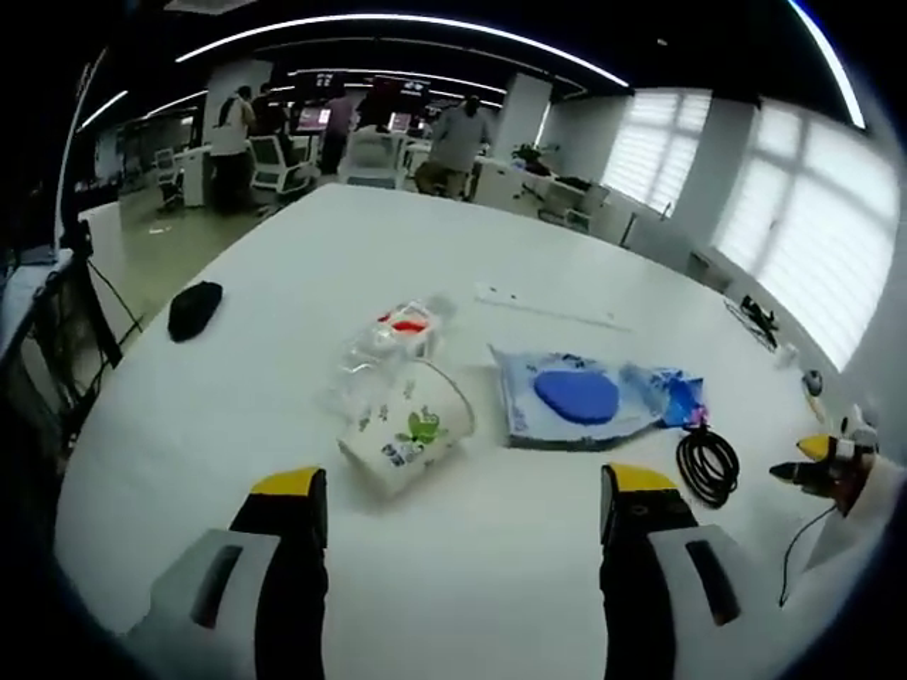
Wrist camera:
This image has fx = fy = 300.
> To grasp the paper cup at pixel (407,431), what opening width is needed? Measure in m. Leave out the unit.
0.055
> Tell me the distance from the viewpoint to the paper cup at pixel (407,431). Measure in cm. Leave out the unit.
18.0
